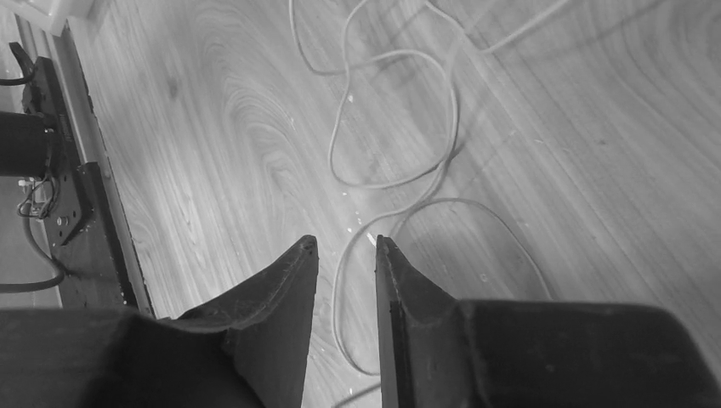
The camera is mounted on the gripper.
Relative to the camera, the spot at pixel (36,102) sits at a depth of 388 mm.
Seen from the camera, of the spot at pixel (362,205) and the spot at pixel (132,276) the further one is the spot at pixel (132,276).
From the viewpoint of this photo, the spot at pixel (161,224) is 282 mm away.
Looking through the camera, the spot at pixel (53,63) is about 391 mm away.
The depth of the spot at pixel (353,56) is 180 mm.
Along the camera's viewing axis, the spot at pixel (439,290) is 89 mm out.
